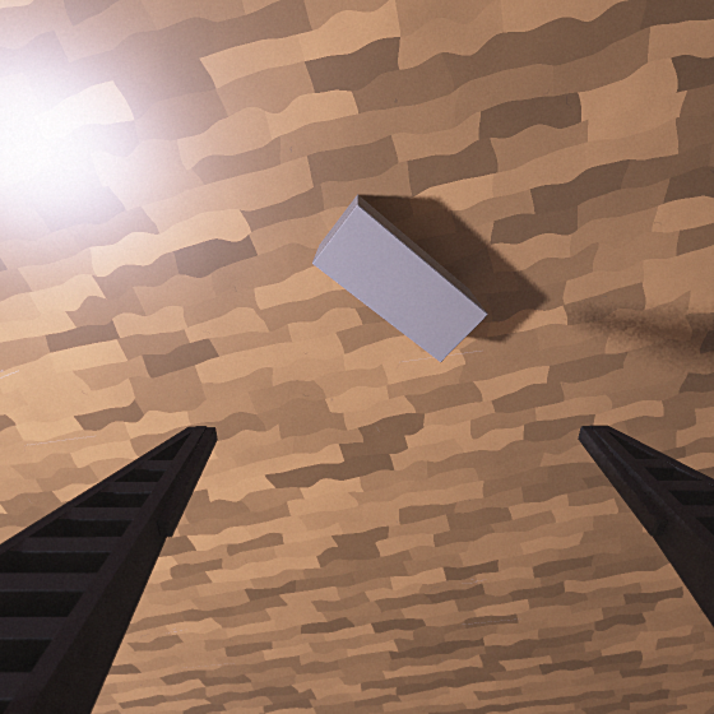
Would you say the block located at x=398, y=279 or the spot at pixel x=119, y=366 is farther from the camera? That would be the spot at pixel x=119, y=366.
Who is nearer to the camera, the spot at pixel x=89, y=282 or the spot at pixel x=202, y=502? The spot at pixel x=89, y=282 sits closer.
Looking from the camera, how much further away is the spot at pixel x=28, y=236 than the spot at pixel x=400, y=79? 0.030m, approximately.
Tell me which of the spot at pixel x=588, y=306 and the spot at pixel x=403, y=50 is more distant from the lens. That's the spot at pixel x=588, y=306.
